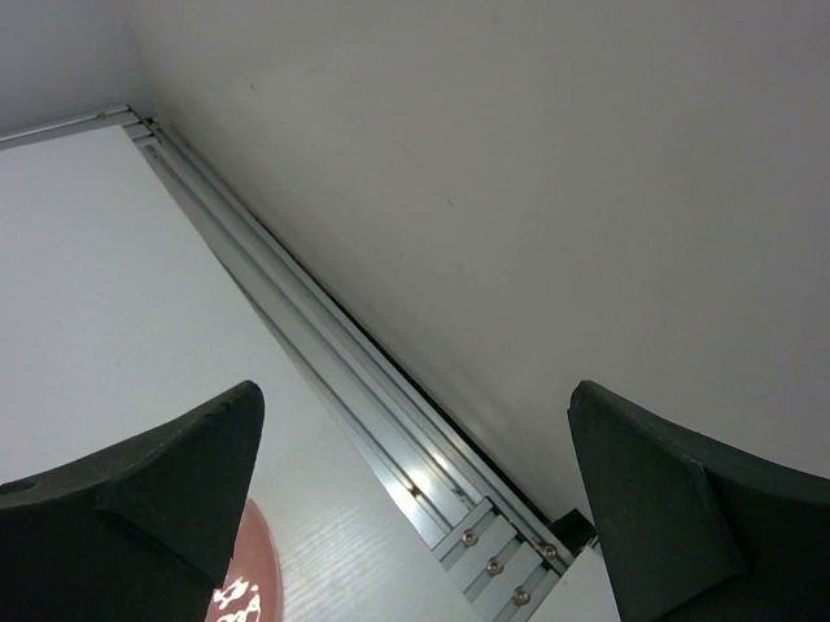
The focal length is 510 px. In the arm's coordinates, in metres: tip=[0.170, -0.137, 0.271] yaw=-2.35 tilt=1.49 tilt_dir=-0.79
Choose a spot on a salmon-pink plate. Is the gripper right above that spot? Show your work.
Salmon-pink plate: pixel (249, 596)
Going straight down, the gripper lands at: (347, 577)
Error right in the image ≈ -0.066 m
Error up in the image ≈ -0.016 m
Image right, in the arm's axes = (cos(yaw), sin(yaw)) = (cos(-2.35), sin(-2.35)) = (-0.703, -0.711)
Image up, in the arm's axes = (-sin(yaw), cos(yaw)) = (0.711, -0.703)
Move = error right × image right + error up × image up = -0.066 × (-0.703, -0.711) + (-0.016) × (0.711, -0.703) = (0.035, 0.058) m
Target = tip + move = (0.170, -0.137) + (0.035, 0.058) = (0.205, -0.079) m
Distance to move = √(0.035² + 0.058²) = 0.068 m
Lined up (within 0.02 m)? 0.068 ≥ 0.02, so no
